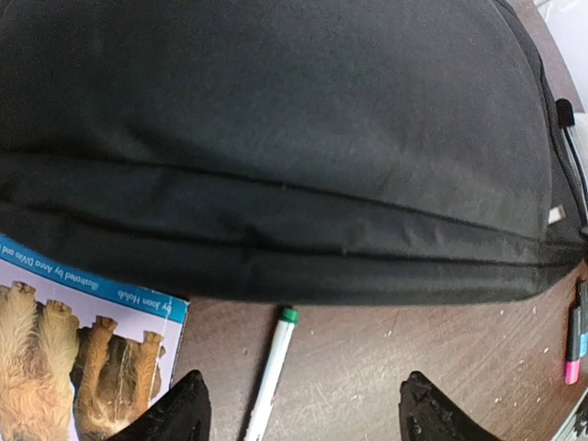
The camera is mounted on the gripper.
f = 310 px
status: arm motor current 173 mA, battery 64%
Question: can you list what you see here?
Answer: a black fabric item, a book, a white and green marker, a black and pink pen-like item, black gripper tips

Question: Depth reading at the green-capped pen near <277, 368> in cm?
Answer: Around 15.5 cm.

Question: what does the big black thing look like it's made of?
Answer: fabric

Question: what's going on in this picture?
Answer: a big black fabric item sits on a brown wood-look surface, with part of a book showing furry animal legs and a white marker with a green end in front of it.

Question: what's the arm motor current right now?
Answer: 173 mA

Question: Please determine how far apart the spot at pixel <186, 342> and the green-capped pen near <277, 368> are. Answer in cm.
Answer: Around 5.1 cm.

